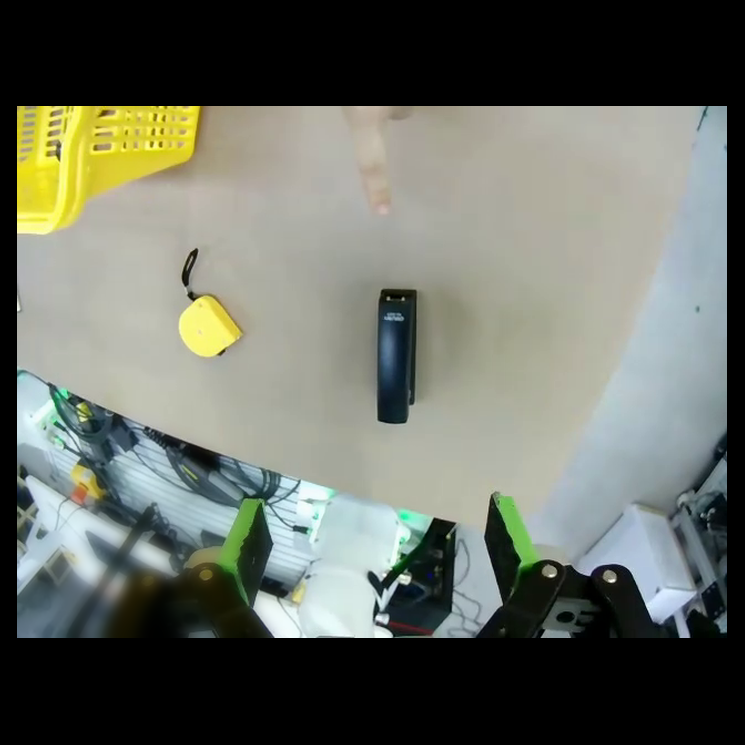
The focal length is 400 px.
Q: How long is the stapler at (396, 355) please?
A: 119mm
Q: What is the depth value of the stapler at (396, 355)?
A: 342mm
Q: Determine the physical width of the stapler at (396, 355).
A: 33mm
